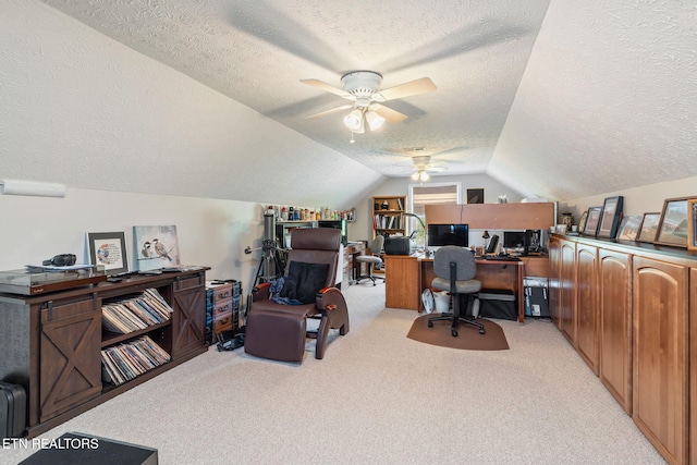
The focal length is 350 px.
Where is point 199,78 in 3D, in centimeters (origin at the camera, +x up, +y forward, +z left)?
(116, 262, 112)

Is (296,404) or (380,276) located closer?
(296,404)

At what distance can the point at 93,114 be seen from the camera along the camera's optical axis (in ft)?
7.75

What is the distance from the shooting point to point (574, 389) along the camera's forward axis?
2.59 m

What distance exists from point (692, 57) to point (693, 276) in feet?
3.01

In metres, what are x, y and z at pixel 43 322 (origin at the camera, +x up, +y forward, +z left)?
(-0.55, 2.11, 1.85)

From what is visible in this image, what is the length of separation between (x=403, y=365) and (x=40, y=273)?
2740mm

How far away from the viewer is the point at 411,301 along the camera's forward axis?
16.1 feet

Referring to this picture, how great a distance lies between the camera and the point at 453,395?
2.53 metres

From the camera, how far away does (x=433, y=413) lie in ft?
7.56

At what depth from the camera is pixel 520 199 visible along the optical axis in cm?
721

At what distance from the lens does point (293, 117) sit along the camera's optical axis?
3572mm

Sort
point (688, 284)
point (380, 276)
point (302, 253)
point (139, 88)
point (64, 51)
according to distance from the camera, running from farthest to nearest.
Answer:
point (380, 276) > point (302, 253) > point (139, 88) > point (64, 51) > point (688, 284)

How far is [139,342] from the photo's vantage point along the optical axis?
2.86 meters

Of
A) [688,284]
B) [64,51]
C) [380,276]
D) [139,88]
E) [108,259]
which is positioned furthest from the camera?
[380,276]

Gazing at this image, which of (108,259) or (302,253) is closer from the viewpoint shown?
(108,259)

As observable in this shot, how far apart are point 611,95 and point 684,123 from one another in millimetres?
362

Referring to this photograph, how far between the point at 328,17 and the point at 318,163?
3.31m

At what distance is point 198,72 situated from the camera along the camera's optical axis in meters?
2.52

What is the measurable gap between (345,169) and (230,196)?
88.2 inches

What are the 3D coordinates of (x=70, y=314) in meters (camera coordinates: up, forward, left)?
(-0.53, 2.26, 1.81)

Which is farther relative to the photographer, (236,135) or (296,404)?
(236,135)

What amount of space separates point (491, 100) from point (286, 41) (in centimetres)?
194
